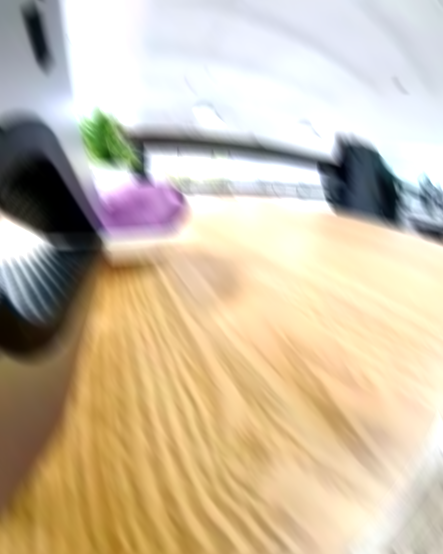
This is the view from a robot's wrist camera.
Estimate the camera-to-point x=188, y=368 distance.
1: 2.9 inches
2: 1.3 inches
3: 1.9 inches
1
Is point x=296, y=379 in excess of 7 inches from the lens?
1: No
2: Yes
1
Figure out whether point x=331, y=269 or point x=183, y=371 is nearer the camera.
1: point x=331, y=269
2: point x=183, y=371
2
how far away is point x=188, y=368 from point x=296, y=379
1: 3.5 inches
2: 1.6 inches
2
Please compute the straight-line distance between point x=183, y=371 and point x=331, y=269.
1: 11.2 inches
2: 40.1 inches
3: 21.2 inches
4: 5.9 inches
4
